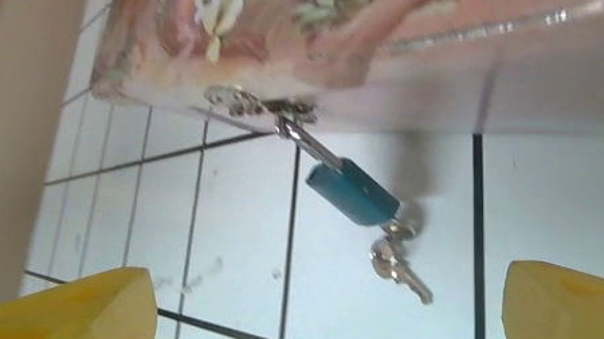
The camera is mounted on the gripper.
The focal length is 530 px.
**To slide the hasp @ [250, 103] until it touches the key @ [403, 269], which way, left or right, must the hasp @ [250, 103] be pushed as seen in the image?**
right

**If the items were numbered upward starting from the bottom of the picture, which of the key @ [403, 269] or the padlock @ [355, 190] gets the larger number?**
the padlock

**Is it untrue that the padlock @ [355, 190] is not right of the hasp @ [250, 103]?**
yes

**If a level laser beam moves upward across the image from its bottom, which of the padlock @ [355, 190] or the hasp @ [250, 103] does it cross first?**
the padlock

